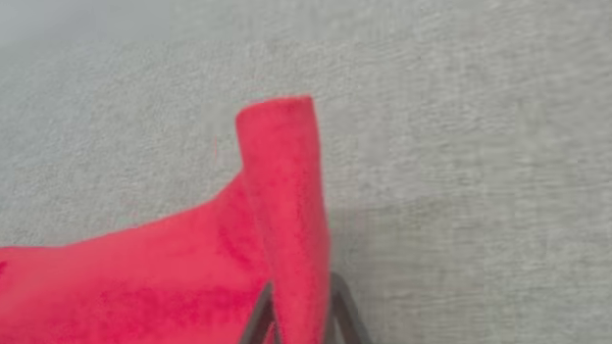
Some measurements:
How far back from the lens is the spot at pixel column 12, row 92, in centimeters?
I'd say 32.4 centimeters.
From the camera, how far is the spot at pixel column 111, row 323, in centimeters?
It's about 14.0 centimeters away.
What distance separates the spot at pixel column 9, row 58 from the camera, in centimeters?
37.5 centimeters.
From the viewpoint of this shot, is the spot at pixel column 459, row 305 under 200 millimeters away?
Yes
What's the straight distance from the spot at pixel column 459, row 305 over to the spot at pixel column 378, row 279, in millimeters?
Estimated: 23 millimeters.
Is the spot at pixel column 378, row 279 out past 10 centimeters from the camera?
Yes
